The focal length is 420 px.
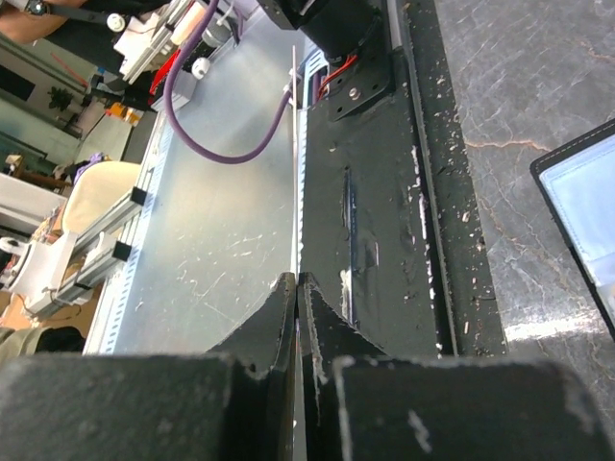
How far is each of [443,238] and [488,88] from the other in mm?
112

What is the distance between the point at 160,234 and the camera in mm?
599

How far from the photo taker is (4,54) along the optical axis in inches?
168.77

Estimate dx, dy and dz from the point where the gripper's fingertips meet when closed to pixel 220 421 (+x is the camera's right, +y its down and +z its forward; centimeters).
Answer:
(-0.3, -0.3, -11.8)

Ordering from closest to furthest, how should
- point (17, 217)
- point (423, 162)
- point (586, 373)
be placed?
1. point (586, 373)
2. point (423, 162)
3. point (17, 217)

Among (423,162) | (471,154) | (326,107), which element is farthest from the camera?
(326,107)

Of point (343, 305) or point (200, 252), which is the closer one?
point (343, 305)

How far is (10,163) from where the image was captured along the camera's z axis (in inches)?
167.48

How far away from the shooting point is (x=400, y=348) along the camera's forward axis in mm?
254

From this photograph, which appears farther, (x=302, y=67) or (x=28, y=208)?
(x=28, y=208)

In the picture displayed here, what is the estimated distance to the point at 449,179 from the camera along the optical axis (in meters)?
0.287

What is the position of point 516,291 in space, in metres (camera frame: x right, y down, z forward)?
(0.111, 0.032, 0.220)

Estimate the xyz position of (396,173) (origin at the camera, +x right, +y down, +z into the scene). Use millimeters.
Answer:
(67, -43, 316)

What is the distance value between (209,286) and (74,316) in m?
0.601

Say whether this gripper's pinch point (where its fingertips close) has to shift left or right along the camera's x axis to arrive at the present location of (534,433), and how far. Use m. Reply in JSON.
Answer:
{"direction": "right", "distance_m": 0.020}

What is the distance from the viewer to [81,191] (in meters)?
1.066

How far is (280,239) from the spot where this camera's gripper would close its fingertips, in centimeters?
23.6

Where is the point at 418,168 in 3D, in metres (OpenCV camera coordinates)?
(0.081, -0.045, 0.304)

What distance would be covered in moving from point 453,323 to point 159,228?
0.487 metres

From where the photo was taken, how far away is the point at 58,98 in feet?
15.254

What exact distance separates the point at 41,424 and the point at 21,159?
528.2cm

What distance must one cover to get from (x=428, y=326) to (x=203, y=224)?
0.340 meters

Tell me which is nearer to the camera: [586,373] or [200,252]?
[586,373]

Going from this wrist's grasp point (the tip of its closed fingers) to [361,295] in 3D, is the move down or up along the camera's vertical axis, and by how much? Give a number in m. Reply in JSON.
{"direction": "down", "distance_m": 0.028}

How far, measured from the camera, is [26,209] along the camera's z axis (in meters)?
3.188

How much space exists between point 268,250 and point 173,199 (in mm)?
293

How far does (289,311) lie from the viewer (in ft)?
0.336
